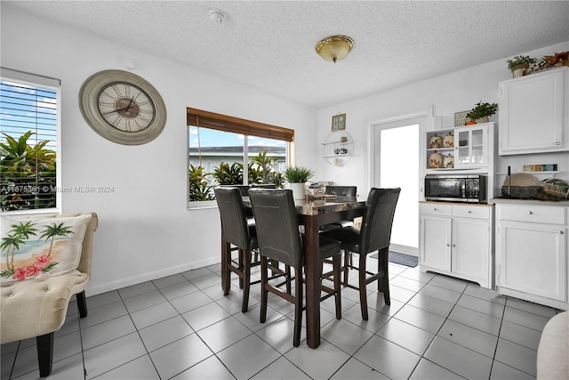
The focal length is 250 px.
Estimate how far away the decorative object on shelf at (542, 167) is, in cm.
258.2
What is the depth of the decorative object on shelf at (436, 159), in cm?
320.5
